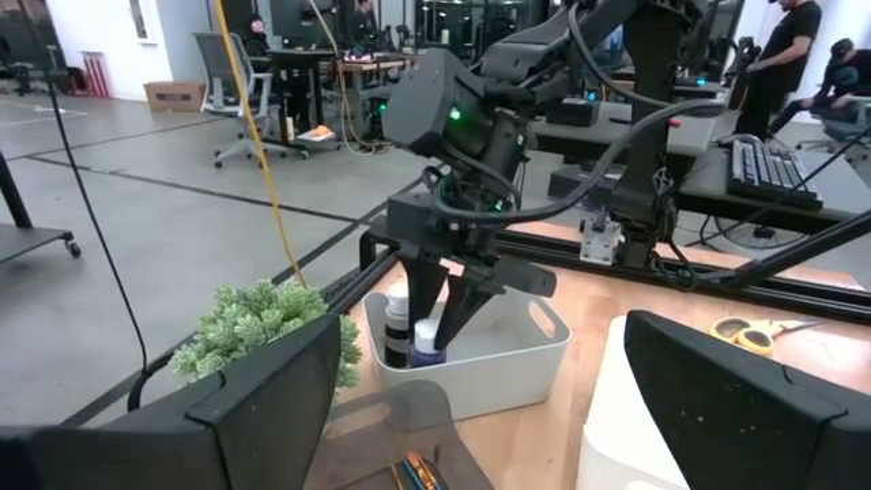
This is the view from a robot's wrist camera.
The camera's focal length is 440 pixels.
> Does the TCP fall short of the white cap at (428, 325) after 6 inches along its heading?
yes
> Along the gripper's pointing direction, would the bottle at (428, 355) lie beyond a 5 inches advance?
yes
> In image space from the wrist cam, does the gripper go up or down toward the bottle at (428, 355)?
down
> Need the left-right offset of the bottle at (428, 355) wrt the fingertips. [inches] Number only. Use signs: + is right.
-0.8
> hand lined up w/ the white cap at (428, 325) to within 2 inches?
no
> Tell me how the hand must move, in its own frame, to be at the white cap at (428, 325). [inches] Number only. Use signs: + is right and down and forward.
[-0.8, 5.8, 10.1]
